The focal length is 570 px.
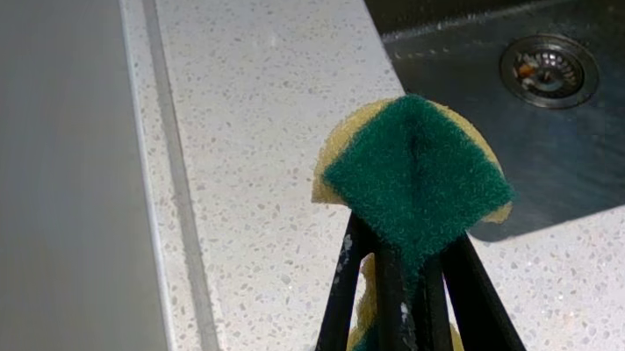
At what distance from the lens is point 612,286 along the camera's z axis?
307 mm

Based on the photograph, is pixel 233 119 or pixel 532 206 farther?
pixel 532 206

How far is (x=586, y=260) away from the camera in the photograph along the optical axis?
322 millimetres

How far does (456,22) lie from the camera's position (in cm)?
72.7

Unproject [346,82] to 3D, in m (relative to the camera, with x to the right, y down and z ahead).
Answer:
(0.025, -0.066, 0.415)

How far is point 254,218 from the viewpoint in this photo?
0.356 metres

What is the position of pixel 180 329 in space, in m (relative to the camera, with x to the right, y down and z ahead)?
(-0.064, 0.075, 0.276)

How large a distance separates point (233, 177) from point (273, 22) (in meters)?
0.143

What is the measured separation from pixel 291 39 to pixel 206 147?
0.373ft

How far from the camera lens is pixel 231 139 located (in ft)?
1.279

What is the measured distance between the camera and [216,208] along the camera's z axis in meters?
0.361

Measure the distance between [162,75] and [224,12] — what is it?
9.0 cm

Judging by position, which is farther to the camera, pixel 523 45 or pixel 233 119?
pixel 523 45

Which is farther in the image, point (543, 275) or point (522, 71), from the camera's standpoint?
point (522, 71)

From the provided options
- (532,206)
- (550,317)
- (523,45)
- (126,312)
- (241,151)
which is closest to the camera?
(126,312)

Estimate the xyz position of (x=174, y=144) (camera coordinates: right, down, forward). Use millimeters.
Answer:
(-85, -18, 363)

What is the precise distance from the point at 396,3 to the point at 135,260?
1.706 feet

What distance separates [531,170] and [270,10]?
1.107 feet

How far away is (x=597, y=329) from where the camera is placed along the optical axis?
0.292m

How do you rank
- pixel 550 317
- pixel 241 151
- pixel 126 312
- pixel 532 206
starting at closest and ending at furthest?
pixel 126 312
pixel 550 317
pixel 241 151
pixel 532 206

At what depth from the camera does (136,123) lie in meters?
0.337

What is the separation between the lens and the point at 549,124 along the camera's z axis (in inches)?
25.65

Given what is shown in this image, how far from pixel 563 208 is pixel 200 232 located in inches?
16.10
